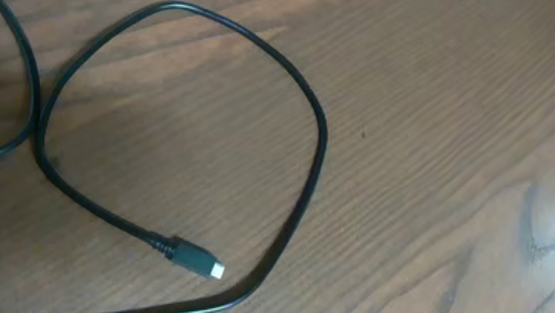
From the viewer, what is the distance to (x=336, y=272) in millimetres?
275

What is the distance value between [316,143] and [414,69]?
100 mm

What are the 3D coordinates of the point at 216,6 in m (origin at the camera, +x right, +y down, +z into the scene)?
(-0.035, -0.087, 0.297)

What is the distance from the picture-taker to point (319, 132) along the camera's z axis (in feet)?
0.974

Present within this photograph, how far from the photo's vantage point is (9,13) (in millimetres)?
251

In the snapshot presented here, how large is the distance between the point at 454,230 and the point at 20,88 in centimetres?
25.8

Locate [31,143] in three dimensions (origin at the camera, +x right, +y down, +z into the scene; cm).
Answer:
(-11.3, -0.6, 23.8)

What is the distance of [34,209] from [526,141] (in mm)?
327

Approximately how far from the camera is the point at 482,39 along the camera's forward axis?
0.377 meters

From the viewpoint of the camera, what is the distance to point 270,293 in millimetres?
258

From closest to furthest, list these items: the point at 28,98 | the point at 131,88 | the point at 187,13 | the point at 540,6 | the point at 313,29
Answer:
the point at 28,98 → the point at 131,88 → the point at 187,13 → the point at 313,29 → the point at 540,6

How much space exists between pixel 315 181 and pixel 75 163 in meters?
0.125

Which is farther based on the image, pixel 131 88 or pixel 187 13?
pixel 187 13

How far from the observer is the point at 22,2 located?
0.257m

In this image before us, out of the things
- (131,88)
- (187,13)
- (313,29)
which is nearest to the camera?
(131,88)

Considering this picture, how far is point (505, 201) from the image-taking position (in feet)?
1.105

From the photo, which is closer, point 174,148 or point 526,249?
point 174,148

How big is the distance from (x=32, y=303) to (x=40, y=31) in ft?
0.428

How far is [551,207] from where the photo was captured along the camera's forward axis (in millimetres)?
353

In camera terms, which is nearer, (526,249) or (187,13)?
(187,13)

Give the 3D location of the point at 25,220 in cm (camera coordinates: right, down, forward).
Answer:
(-11.1, 2.8, 22.8)

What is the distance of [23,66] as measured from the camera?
248 mm

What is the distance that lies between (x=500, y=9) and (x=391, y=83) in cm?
14.3
